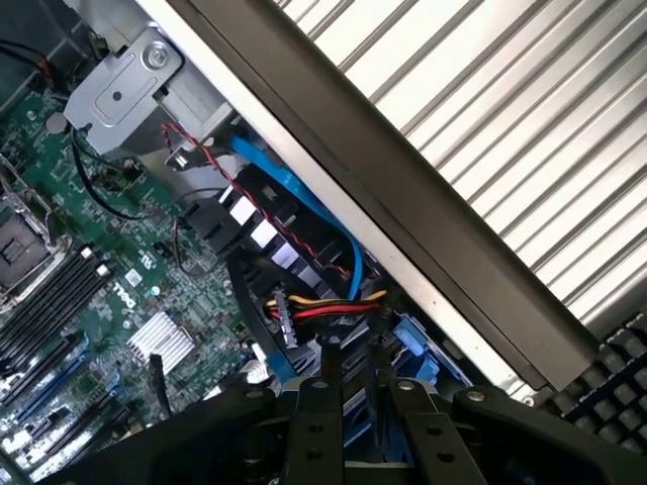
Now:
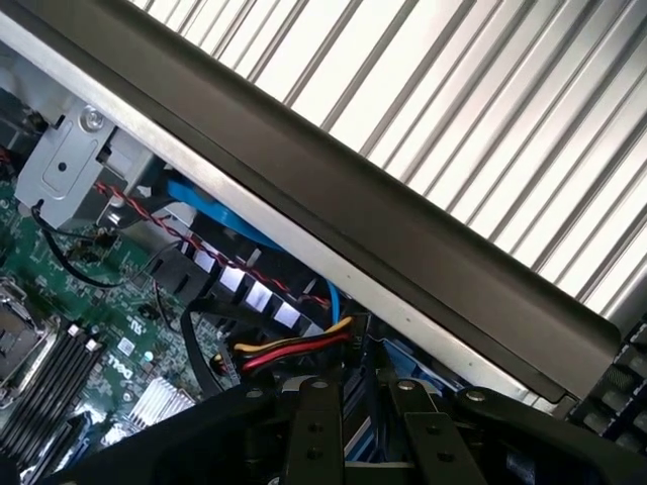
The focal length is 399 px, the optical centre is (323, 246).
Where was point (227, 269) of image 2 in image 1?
[261, 226]
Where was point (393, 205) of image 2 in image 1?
[442, 203]
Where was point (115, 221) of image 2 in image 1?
[182, 164]
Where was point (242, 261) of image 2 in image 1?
[279, 222]
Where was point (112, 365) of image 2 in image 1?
[117, 292]
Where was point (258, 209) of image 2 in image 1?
[323, 182]
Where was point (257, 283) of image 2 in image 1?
[286, 244]
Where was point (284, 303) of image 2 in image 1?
[308, 267]
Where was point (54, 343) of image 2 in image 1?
[61, 261]
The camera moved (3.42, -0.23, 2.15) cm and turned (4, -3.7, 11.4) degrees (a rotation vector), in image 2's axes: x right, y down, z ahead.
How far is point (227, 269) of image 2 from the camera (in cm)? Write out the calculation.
Match in image 1: (261, 226)
Lens distortion: small
Corrected for the turn = (261, 226) rotated by (-4, 3.7, -11.4) degrees = (287, 264)
Parallax in x = 287 - 227 = 60 px
Pixels from centre = 287 - 323 = -36 px
Depth = (focal length * move right - pixels from centre * move ahead) / parallax = (399 * 3.42 - (-36) * 2.15) / 60 = (1364.58 - (-77.4)) / 60 = 1441.98 / 60 = 24.0 cm
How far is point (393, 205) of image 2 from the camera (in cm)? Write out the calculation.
Match in image 1: (442, 203)
Lens distortion: small
Corrected for the turn = (442, 203) rotated by (-4, 3.7, -11.4) degrees = (461, 205)
Parallax in x = 461 - 393 = 68 px
Pixels from centre = 461 - 323 = 138 px
Depth = (focal length * move right - pixels from centre * move ahead) / parallax = (399 * 3.42 - 138 * 2.15) / 68 = (1364.58 - 296.7) / 68 = 1067.88 / 68 = 15.7 cm
